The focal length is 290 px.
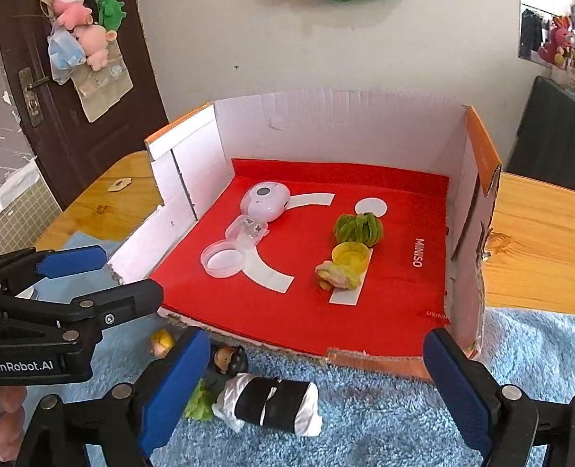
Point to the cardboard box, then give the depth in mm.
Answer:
(341, 114), 273 mm

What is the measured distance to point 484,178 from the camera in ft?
0.462

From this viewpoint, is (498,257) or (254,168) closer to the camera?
(498,257)

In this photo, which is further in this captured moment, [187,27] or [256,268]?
[187,27]

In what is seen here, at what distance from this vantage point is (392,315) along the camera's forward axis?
0.187 metres

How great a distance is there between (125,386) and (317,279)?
6.95 inches

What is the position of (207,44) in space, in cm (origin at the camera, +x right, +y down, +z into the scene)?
(-40.5, -91.4, 116.0)

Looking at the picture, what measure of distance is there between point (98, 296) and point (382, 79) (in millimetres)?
1238

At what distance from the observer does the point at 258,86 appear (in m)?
1.256

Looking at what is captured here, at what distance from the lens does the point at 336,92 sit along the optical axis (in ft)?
0.859

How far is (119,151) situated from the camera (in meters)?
1.271

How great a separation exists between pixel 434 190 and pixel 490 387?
0.250 m

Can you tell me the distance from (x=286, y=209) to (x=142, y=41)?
5.119 ft

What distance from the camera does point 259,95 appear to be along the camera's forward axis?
0.293m

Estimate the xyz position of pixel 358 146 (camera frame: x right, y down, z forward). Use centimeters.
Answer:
(7.1, -9.1, 28.7)

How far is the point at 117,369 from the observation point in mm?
195

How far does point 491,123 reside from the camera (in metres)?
0.962

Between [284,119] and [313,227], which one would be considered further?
[284,119]
